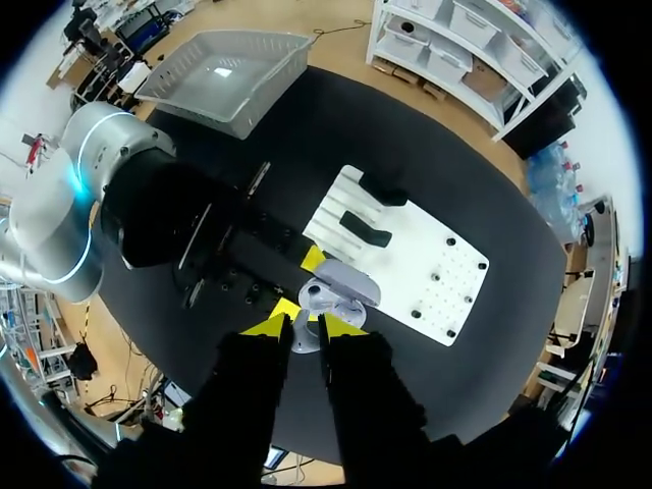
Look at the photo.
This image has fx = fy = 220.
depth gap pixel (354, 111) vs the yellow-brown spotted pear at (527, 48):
Can't see any yellow-brown spotted pear
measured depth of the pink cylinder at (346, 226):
No pink cylinder visible
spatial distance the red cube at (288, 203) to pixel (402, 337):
No red cube visible
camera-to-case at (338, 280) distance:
13.3 cm
